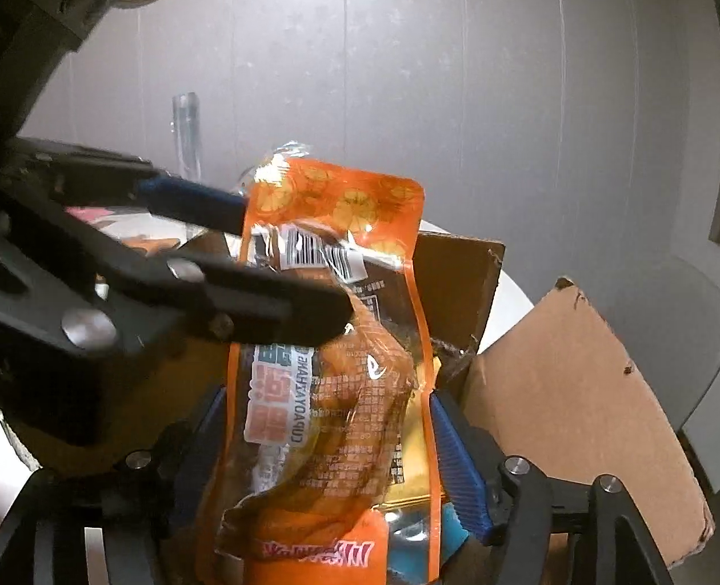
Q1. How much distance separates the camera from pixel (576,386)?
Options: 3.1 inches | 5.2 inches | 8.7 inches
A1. 5.2 inches

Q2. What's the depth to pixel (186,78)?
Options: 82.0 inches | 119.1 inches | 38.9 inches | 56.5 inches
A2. 38.9 inches

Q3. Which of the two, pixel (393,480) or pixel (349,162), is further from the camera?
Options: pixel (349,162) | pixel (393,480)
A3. pixel (349,162)

